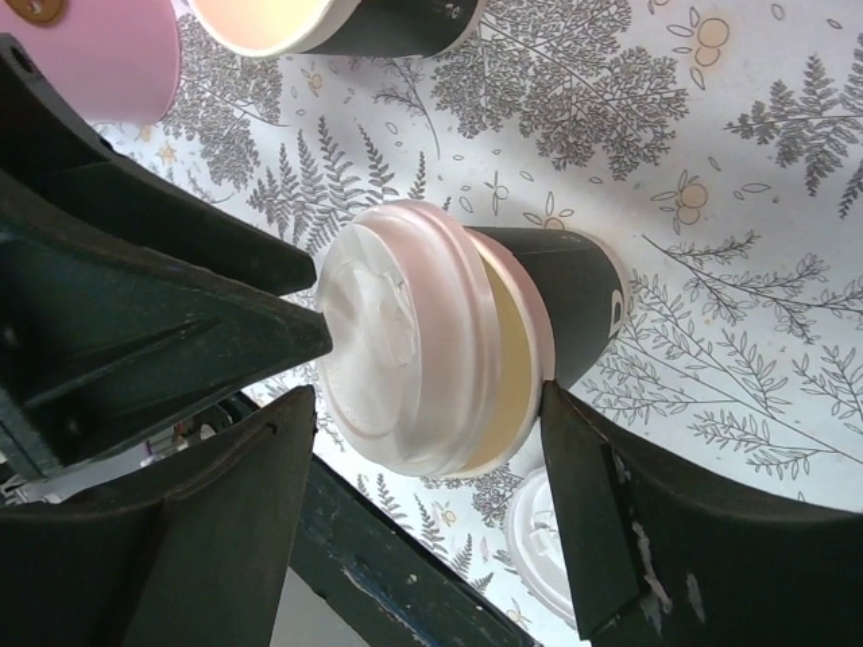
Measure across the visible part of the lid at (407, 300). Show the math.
Actual size ≈ 8.3 cm
Edge pixels: (406, 201), (411, 475)
Apparent size = √((411 - 406)² + (475 - 201)²) = 274 px
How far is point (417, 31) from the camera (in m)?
0.210
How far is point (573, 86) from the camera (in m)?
0.229
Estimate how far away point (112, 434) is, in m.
0.147
